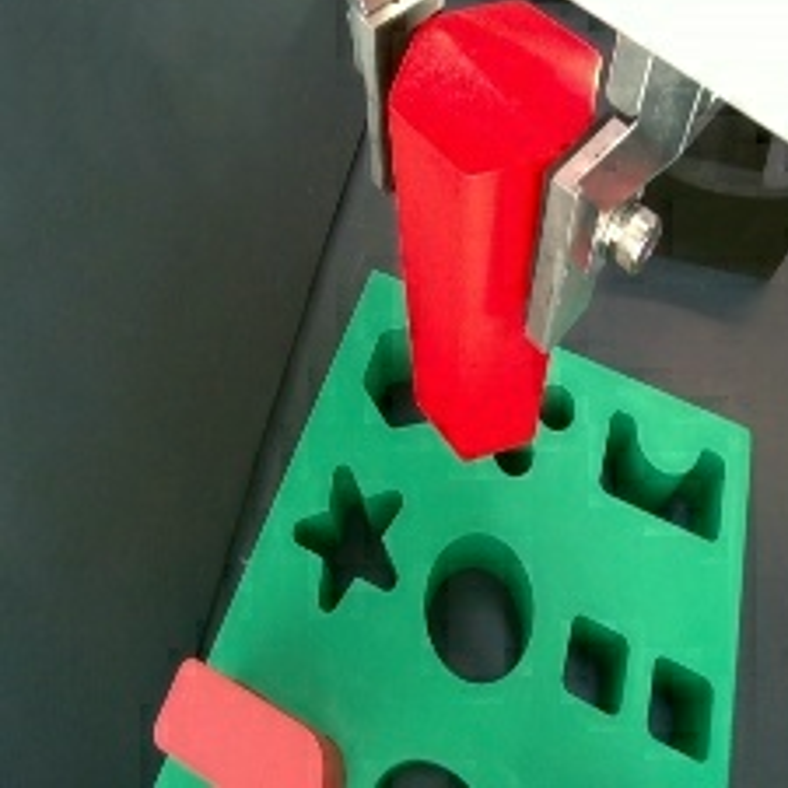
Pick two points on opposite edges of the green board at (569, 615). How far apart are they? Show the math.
Actual size ≈ 22.8 cm
Opposite edges: (281, 494), (733, 684)
Apparent size = √((733 − 281)² + (684 − 494)²) = 490 px
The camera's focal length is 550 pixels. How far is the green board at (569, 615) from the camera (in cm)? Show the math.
Depth = focal length × actual size ÷ apparent size = 550 × 22.8 ÷ 490 = 25.6 cm
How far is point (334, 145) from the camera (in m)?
0.427
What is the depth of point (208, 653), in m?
0.300
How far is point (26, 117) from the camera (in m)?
0.273
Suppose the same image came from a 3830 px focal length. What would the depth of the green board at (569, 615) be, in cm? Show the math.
Depth = focal length × actual size ÷ apparent size = 3830 × 22.8 ÷ 490 = 178.2 cm
